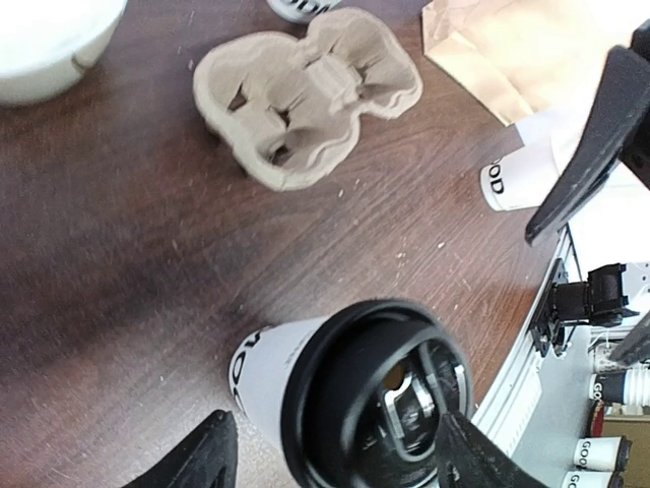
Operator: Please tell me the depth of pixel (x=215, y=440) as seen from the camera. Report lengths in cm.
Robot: 8cm.
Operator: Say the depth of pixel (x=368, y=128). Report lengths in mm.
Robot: 295mm.
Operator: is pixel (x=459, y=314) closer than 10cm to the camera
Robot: No.
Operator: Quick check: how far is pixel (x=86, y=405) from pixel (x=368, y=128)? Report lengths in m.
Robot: 0.30m.
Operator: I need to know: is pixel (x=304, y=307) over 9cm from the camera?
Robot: Yes.
